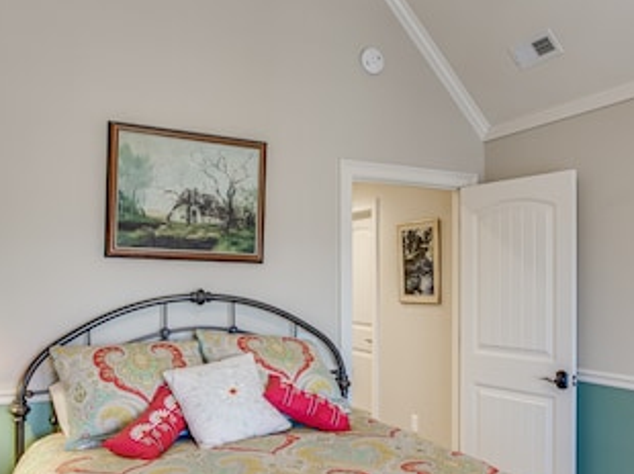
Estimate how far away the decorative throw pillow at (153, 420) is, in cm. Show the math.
Edge pixels: (170, 388), (108, 450)
True span ≈ 32.5 cm
Span in the image = √((170 − 108)² + (450 − 388)²) = 88 px
Focal length ≈ 630 px
Distance = focal length × true span ÷ span in the image = 630 × 32.5 ÷ 88 = 232.7 cm
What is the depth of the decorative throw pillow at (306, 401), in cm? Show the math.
Edge pixels: (264, 387), (351, 429)
True span ≈ 40.4 cm
Span in the image = √((351 − 264)² + (429 − 387)²) = 97 px
Distance = focal length × true span ÷ span in the image = 630 × 40.4 ÷ 97 = 262.4 cm
